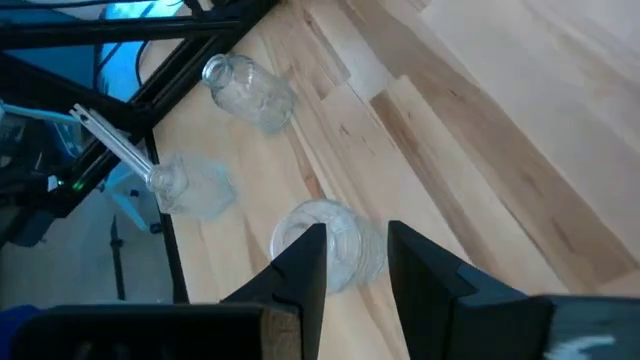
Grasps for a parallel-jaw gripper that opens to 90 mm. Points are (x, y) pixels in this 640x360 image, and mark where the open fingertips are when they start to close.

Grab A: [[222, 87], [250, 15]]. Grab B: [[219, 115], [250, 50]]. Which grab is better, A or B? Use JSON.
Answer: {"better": "B", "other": "finger_hits_object"}

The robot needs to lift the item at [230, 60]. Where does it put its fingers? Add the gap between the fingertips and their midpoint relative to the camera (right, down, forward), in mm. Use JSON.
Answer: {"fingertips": [[232, 120], [244, 46]], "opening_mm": 85, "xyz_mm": [-91, -102, 337]}

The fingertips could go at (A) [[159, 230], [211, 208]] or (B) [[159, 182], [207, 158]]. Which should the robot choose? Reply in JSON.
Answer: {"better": "B", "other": "misses"}

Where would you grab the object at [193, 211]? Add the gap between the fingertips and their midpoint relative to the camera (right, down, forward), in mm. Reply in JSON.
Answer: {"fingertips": [[180, 218], [184, 149]], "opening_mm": 83, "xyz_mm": [-164, 3, 371]}

